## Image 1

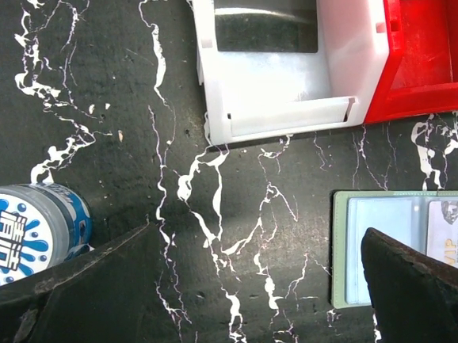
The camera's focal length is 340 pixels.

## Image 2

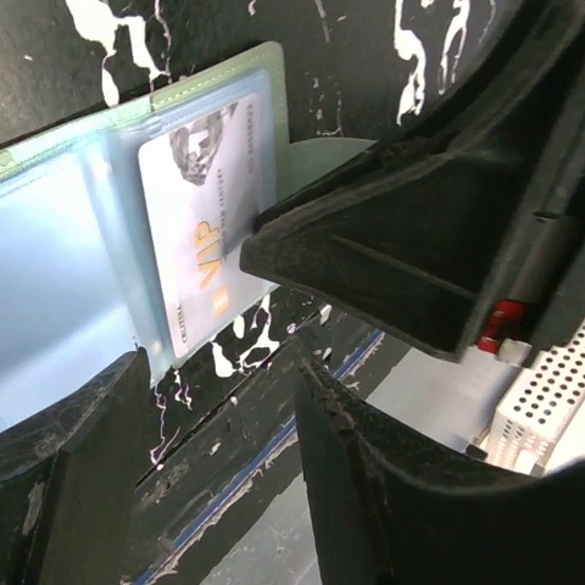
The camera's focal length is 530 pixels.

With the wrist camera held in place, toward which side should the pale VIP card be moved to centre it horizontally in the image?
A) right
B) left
A)
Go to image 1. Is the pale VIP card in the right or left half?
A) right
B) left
A)
